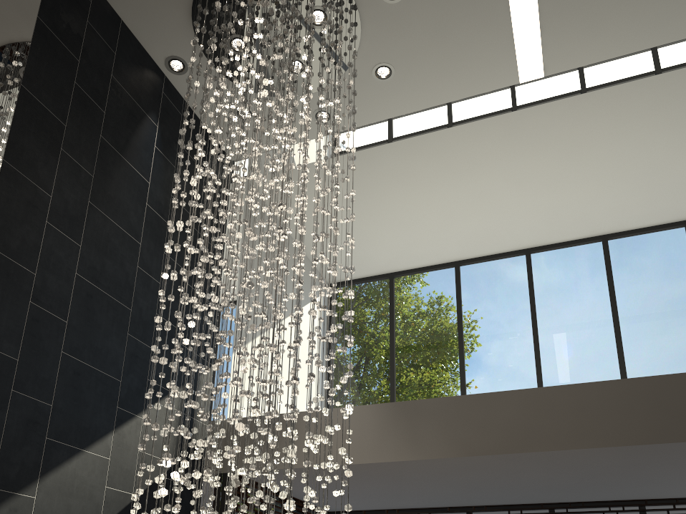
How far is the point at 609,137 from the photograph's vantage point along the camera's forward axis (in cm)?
625

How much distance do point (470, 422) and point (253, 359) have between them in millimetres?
1981

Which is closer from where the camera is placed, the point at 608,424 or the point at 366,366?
the point at 608,424

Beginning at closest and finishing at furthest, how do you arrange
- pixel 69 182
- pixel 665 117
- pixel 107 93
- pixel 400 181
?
pixel 69 182 → pixel 107 93 → pixel 665 117 → pixel 400 181

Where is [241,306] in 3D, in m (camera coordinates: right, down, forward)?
(-0.71, 0.35, 4.34)

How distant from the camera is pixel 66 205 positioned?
4169 mm

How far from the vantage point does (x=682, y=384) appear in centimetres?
426

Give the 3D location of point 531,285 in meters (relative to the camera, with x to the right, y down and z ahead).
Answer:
(2.26, 0.36, 7.56)

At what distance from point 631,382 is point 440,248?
3.71m

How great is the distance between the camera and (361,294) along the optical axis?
8.39 meters

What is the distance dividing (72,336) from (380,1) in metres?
3.31

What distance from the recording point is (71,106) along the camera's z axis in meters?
4.46

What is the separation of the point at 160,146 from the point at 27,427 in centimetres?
272

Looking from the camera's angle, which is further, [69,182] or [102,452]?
[69,182]

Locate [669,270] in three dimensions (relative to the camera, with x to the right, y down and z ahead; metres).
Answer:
(3.64, 0.17, 7.09)

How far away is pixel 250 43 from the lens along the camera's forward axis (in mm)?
5435

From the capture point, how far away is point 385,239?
7.72 metres

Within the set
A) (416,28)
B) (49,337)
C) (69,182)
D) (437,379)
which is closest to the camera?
(49,337)

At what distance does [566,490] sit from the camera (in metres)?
5.55

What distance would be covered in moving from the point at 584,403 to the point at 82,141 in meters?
3.99

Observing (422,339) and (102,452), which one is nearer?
(102,452)

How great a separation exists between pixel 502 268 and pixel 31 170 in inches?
218

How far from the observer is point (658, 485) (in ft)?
17.3
